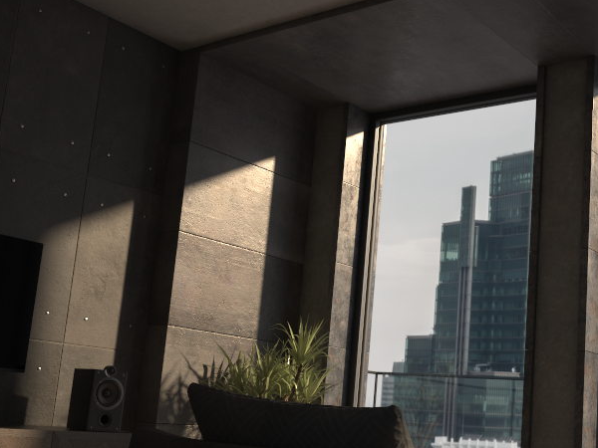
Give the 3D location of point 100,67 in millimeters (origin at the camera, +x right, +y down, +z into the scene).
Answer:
(-1209, -958, 5552)

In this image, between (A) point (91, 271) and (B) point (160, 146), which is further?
(B) point (160, 146)

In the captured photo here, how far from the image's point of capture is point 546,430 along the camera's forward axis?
4969 millimetres

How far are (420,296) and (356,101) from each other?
1524 mm

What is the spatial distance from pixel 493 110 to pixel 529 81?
1.15ft

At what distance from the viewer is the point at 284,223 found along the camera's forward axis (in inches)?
252

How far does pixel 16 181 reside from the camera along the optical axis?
200 inches

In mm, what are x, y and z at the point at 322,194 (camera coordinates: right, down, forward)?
(177, -217, 6549)

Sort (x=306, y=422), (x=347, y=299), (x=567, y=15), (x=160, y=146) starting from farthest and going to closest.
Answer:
(x=347, y=299), (x=160, y=146), (x=567, y=15), (x=306, y=422)

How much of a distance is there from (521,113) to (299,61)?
5.02 ft

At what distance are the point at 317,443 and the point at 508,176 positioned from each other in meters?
4.57

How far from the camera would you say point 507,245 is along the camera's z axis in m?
5.71

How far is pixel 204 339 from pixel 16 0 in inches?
91.0

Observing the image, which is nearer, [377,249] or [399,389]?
[399,389]

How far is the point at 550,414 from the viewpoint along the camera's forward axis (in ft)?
16.3

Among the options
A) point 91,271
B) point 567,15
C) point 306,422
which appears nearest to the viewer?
point 306,422

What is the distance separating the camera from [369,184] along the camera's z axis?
6566 millimetres

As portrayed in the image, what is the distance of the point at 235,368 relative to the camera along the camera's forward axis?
5.94m

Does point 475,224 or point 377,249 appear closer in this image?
point 475,224

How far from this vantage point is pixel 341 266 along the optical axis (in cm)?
633

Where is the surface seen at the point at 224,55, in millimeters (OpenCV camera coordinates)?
(-484, -1112, 5912)

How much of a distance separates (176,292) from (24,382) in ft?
3.49

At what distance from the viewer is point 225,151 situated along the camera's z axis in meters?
6.02
